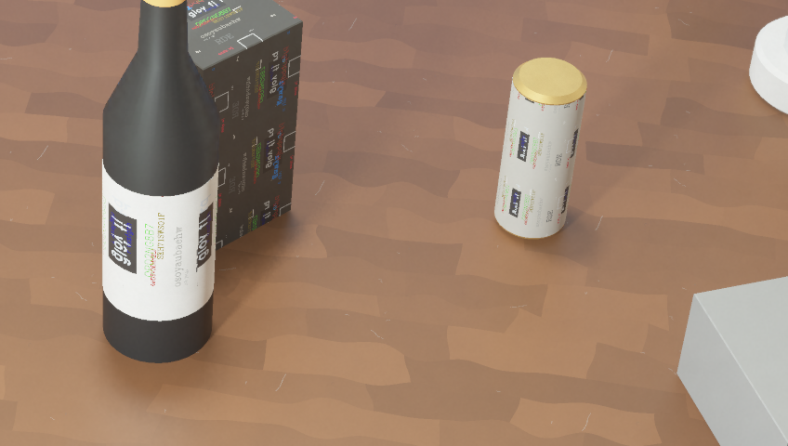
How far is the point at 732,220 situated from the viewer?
1.840m

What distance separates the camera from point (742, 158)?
6.227ft

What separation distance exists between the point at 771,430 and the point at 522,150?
0.295 m

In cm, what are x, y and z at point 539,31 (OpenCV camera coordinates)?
(11.9, -15.7, 200.4)

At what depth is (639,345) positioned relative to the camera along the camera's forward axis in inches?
68.08

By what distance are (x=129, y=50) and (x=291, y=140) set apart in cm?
23.7

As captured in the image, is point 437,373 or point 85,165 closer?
point 437,373

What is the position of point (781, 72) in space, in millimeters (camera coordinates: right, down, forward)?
(305, -119, 1928)

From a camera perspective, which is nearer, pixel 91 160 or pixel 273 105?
pixel 273 105

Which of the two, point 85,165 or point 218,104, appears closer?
point 218,104

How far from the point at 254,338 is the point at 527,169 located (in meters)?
0.233

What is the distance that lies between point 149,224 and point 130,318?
0.089 metres

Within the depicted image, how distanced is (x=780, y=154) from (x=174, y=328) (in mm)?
527

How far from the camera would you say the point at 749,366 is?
160.9 centimetres

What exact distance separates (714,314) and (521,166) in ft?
0.648

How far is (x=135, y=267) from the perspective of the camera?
1623 millimetres

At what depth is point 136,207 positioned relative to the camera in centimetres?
158.9

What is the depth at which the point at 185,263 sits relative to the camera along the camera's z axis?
1.625 m

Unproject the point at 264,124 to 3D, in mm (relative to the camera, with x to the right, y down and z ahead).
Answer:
(-91, -70, 1728)

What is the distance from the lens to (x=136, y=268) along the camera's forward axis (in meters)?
1.624

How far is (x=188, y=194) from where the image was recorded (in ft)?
5.205
